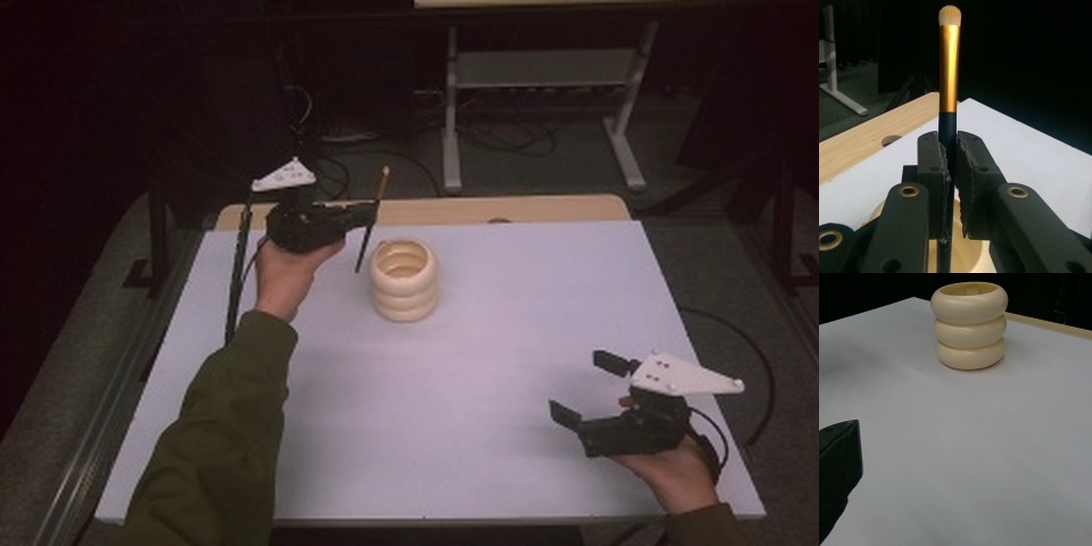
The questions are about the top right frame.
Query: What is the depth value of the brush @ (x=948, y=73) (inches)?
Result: About 3.6 in.
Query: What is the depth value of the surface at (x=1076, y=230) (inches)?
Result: About 14.2 in.
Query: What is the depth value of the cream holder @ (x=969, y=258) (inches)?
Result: About 7.2 in.
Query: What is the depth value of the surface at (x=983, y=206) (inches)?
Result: About 3.1 in.
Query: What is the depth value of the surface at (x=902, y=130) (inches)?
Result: About 19.1 in.
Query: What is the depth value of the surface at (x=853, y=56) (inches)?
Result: About 91.1 in.
